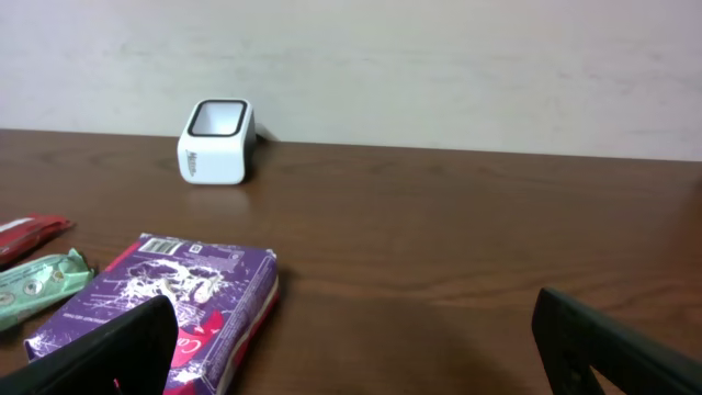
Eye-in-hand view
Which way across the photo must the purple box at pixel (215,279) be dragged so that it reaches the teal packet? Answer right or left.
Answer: Left
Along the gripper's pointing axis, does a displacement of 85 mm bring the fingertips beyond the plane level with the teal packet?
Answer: No
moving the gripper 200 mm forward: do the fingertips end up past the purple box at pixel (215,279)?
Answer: Yes
